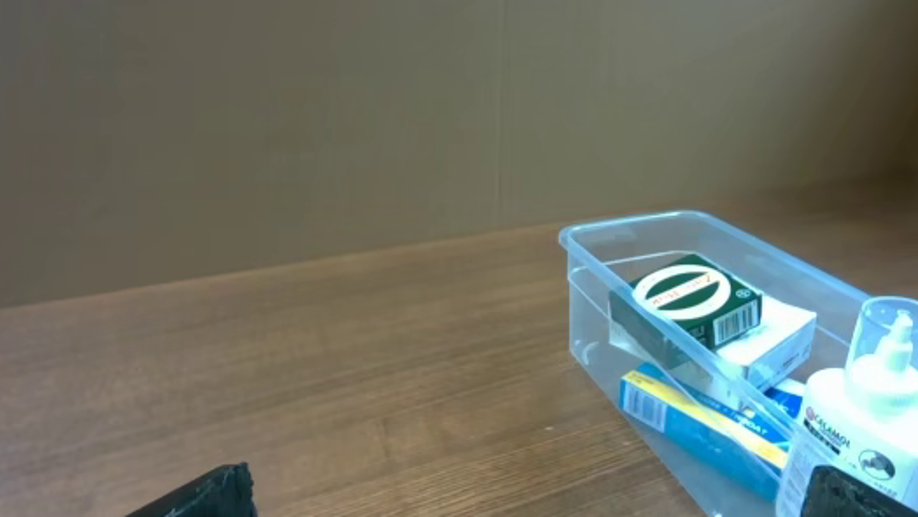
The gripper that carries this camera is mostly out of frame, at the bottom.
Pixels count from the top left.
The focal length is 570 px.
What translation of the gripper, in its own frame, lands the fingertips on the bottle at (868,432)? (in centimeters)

Right 13.9 cm, down 8.2 cm and forward 11.4 cm.

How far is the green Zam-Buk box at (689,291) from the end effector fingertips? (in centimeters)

Approximately 26.0 cm.

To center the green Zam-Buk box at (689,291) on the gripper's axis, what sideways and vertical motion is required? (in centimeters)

Right 9.3 cm and down 7.5 cm.

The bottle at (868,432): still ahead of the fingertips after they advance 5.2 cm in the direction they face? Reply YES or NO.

YES.

